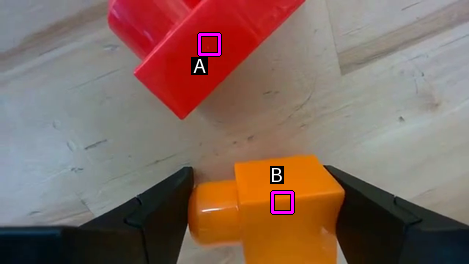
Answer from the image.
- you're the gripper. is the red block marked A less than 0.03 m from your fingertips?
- No
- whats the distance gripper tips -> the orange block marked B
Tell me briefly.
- 0.028 m away.
